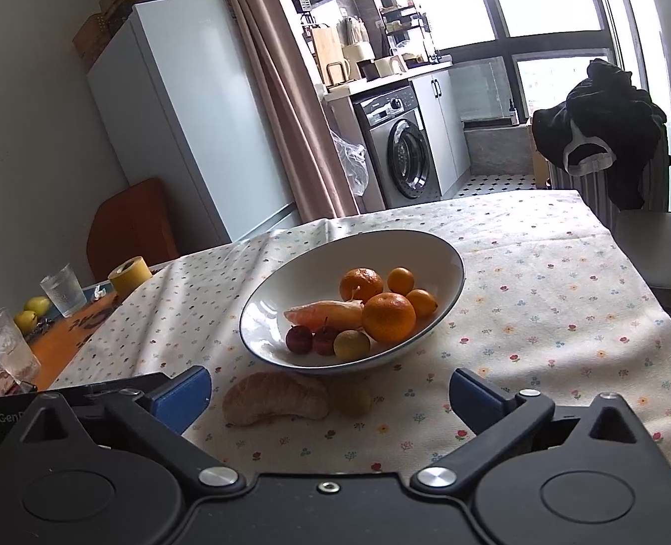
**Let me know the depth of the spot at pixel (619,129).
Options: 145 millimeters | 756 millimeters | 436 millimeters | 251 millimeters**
756 millimeters

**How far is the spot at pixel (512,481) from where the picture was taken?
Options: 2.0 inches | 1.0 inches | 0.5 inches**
2.0 inches

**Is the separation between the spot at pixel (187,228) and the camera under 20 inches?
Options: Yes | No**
No

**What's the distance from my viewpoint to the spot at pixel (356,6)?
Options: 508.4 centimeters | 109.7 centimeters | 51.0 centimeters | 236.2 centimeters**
236.2 centimeters

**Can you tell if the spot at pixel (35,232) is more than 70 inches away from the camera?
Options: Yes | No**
No

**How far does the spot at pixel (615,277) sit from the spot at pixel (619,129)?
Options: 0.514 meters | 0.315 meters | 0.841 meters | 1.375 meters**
0.841 meters

